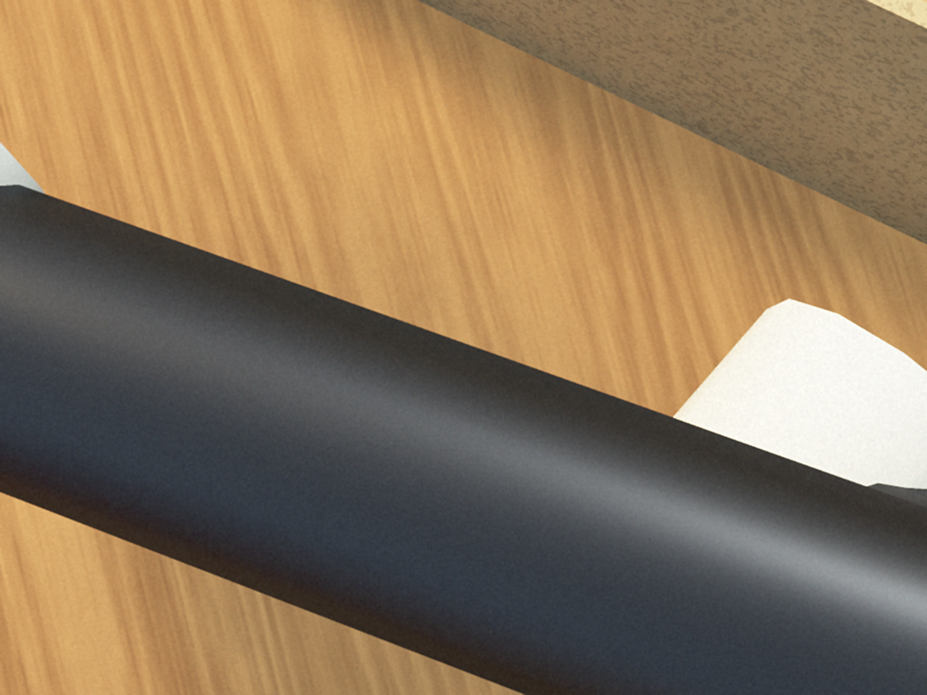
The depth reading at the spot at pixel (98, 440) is 27.9 inches.
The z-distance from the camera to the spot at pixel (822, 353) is 29.9 inches.
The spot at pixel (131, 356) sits 27.9 inches from the camera.
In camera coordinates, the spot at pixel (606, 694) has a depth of 27.0 inches.
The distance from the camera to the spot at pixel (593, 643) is 26.7 inches.
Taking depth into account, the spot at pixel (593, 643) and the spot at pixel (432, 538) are 1.8 inches apart.
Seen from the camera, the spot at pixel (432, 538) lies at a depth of 27.0 inches.
